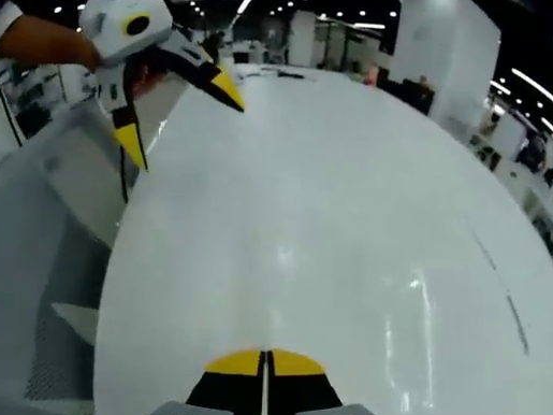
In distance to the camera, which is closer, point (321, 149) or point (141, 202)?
point (141, 202)

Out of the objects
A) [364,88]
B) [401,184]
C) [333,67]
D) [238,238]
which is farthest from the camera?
[333,67]

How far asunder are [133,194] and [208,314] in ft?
0.721

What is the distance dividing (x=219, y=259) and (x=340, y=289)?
0.422 feet

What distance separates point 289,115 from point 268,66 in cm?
108.9

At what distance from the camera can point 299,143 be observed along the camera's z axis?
17.26 inches

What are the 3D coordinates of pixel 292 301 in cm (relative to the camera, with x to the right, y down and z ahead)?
(1.6, 8.7, 19.9)

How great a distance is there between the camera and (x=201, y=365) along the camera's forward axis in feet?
0.474

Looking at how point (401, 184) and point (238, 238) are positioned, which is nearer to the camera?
point (238, 238)

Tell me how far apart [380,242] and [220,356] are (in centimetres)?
22.7

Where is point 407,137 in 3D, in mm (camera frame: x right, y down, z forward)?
(410, -234, 608)

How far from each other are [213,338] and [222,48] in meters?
5.143

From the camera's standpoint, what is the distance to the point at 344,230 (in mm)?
275

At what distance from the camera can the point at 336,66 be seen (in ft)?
14.757

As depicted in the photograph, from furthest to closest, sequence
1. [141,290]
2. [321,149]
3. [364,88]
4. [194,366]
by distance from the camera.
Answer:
[364,88] → [321,149] → [141,290] → [194,366]

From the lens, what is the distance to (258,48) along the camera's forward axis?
13.420 ft

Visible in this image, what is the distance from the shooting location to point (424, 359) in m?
0.156

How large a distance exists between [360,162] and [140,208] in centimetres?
38.4

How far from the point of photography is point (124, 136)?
169mm

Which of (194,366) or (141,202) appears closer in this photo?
(194,366)

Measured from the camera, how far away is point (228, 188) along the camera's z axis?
1.020 feet

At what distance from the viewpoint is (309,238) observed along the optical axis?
26.0 cm

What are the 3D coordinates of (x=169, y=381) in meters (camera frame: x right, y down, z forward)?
(-0.086, 0.138, 0.128)
